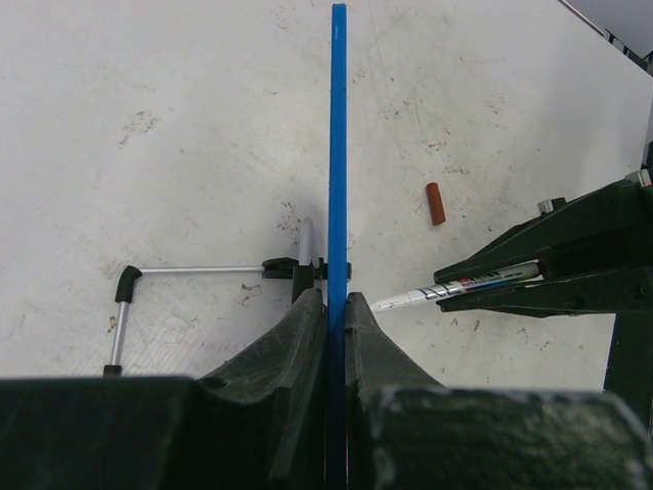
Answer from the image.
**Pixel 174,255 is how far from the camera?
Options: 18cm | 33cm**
33cm

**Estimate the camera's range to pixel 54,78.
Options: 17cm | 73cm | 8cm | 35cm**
35cm

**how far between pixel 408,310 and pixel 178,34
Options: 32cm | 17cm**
32cm

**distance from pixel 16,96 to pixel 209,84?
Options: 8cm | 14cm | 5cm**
14cm

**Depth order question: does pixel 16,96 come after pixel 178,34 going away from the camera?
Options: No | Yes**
No

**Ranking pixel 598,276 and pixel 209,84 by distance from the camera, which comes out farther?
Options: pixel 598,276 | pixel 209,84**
pixel 209,84

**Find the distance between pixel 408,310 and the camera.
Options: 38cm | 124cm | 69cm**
38cm

